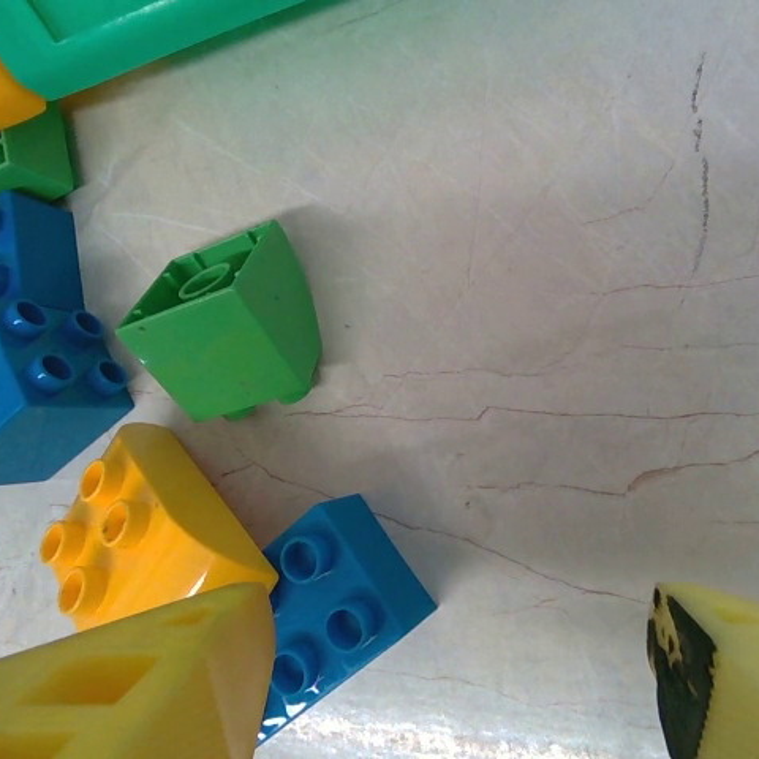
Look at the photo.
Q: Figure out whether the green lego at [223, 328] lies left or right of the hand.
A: The answer is left.
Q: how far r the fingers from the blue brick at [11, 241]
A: Looks like 0.152 m.
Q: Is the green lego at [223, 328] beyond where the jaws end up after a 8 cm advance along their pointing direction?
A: no
